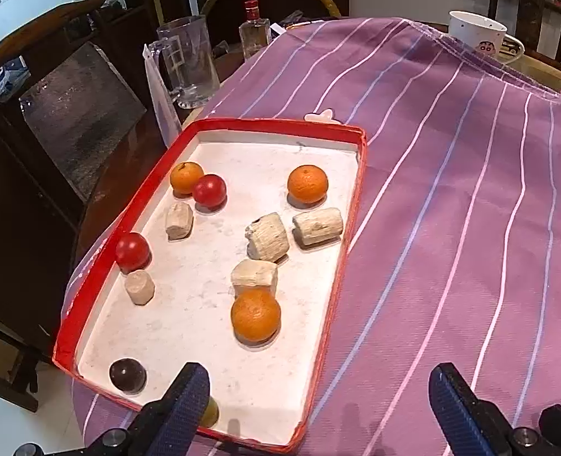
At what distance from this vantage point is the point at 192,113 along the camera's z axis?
526 mm

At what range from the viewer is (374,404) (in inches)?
7.55

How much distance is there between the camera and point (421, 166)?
327mm

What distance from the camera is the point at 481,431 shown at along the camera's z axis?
6.3 cm

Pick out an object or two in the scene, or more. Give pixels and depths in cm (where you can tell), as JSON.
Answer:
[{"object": "dark plum", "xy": [128, 374], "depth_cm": 20.6}, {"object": "glass mug", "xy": [186, 60]}, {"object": "white cup", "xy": [479, 32], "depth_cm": 41.0}, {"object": "wooden chair", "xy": [28, 41]}, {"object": "small bottle", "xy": [255, 30], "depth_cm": 58.4}, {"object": "red-rimmed white tray", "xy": [347, 235], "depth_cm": 25.6}]

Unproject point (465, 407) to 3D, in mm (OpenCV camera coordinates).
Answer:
(51, 49, 75)

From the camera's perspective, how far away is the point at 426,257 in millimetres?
258

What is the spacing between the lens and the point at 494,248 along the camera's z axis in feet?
0.837

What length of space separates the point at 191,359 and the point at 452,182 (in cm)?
28.7

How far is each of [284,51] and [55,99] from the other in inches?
16.23

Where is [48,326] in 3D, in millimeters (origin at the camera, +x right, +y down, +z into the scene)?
(-914, 337, 1059)

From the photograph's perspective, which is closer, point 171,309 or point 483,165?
point 171,309

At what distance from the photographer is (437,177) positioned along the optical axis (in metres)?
0.315

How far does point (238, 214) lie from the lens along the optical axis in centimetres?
31.2

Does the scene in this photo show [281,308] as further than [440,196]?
No

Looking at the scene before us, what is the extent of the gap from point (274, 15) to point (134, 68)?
1.080m

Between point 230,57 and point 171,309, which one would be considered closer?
point 171,309

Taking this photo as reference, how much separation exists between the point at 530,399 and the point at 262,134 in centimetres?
36.1
